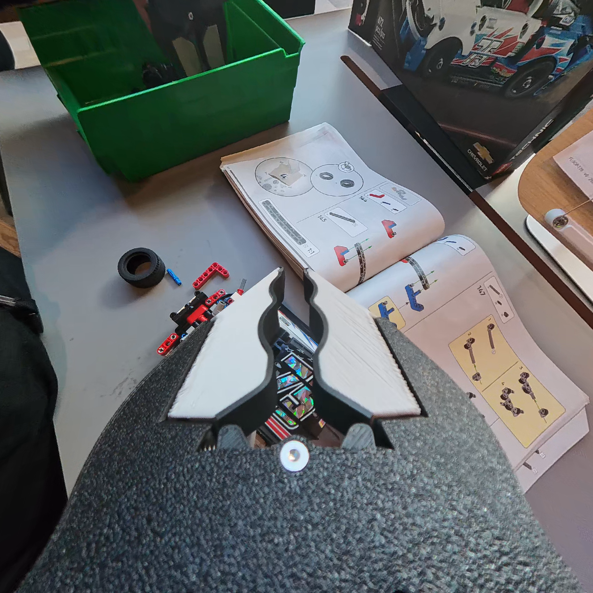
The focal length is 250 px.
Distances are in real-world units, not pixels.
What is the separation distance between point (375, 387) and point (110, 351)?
0.292 meters

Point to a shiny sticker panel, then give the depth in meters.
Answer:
[295,379], 0.198 meters

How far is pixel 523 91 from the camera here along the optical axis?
1.040 ft

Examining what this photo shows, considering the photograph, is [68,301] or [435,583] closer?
[435,583]

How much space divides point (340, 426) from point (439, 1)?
0.594 meters

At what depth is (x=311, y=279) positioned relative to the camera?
0.124 m

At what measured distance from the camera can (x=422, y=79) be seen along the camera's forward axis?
0.433 meters

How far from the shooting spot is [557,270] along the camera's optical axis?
341mm

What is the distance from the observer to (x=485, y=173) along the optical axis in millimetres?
389

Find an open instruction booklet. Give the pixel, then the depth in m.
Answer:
(336, 208), 0.315 m

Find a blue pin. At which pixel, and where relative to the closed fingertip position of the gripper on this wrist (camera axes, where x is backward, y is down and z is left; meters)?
(174,276), offset (-0.138, -0.009, 0.143)

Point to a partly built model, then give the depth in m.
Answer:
(192, 313), 0.254 m

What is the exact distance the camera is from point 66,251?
11.80 inches

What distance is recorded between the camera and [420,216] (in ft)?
0.996

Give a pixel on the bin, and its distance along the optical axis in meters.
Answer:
(192, 118), 0.312 meters

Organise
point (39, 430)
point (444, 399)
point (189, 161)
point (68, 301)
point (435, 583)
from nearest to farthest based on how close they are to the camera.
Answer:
point (435, 583) → point (444, 399) → point (39, 430) → point (68, 301) → point (189, 161)

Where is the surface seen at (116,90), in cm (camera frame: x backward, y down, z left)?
(-39.8, -33.1, 28.8)

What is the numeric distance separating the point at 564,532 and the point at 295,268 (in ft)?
1.189

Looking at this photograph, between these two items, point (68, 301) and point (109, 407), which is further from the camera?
point (68, 301)

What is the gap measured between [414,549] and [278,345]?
6.83 inches

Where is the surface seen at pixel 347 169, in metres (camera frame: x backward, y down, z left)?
(-0.366, -0.187, -0.076)

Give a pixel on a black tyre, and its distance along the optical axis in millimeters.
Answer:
(141,267), 299 millimeters

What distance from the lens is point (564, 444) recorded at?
0.257 meters
